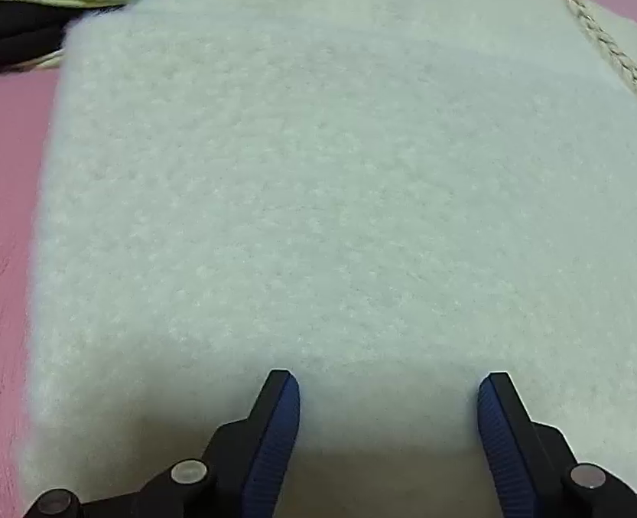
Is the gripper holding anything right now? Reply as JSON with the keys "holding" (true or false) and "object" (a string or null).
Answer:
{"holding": false, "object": null}
7 cm: is the white fluffy garment @ (353,206) farther than that from the camera?
Answer:
Yes
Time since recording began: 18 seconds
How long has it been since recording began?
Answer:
18 seconds
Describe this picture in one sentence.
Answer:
A black gripper with blue pads on its two open fingers is above a fluffy white piece of fabric lying on a pink surface, with a braided cord and some dark material at the top corners.
The spot at (61,240) is how far from the camera, in centimeters? Use a full sentence.
Answer:
The distance from the camera to the spot at (61,240) is 12.5 cm.
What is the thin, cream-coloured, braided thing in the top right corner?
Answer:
It looks like a piece of braided cord or rope.
